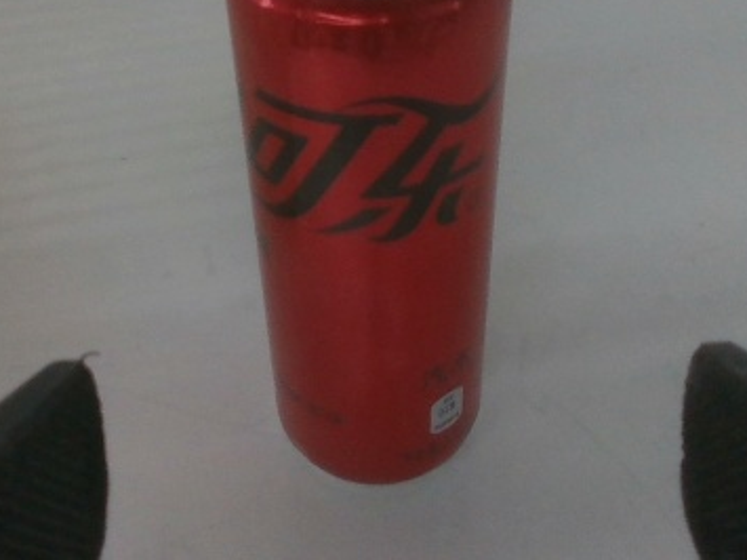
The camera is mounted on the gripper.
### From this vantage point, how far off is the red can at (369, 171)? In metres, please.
0.186

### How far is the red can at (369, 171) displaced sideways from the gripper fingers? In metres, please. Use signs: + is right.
-0.002

